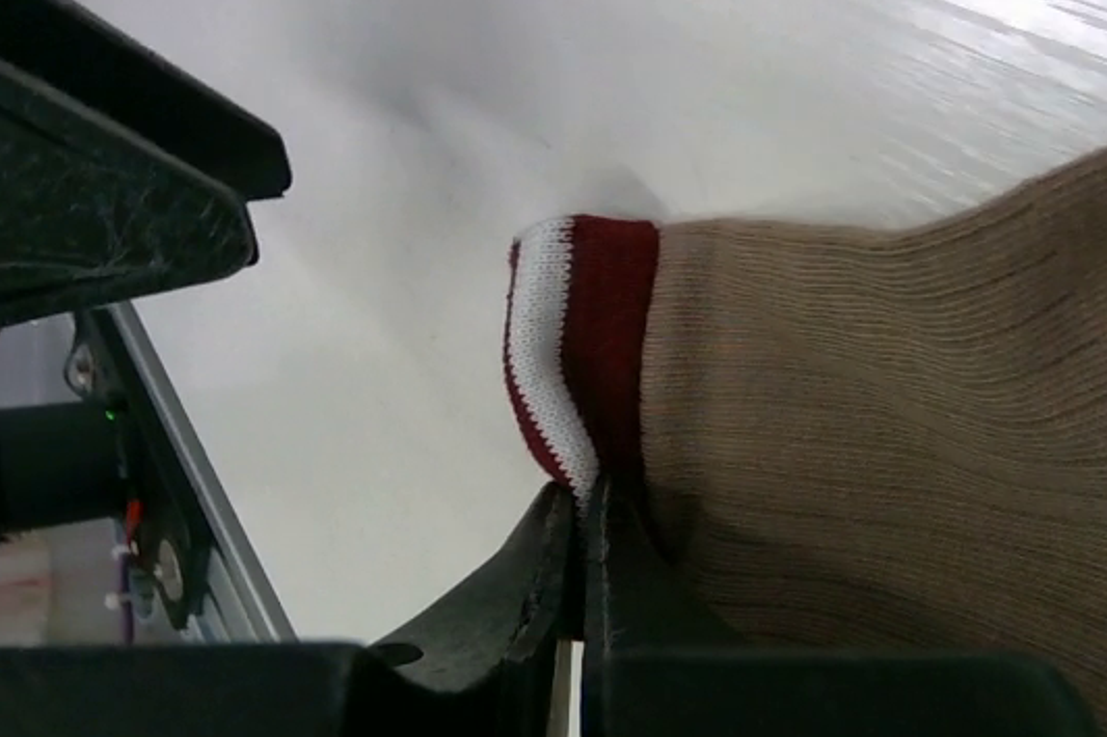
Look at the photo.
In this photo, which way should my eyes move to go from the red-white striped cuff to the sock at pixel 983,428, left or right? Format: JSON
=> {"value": "right"}
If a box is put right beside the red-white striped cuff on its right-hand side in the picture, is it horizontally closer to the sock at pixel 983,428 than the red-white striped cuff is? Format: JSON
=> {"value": "yes"}
